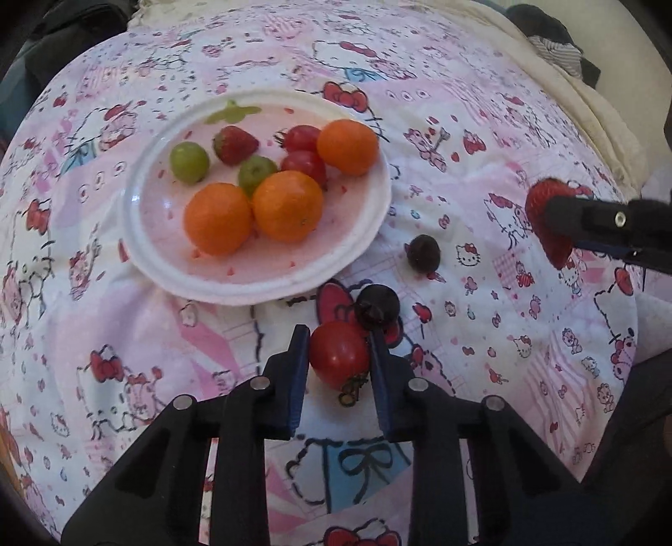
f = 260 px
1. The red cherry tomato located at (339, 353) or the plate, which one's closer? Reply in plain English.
Comparing the plate and the red cherry tomato located at (339, 353), the smaller distance from the camera belongs to the red cherry tomato.
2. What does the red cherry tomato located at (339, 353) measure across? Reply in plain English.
The red cherry tomato located at (339, 353) has a width of 26 millimeters.
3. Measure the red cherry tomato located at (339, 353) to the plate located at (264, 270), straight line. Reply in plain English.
From the red cherry tomato located at (339, 353) to the plate located at (264, 270) it is 71 millimeters.
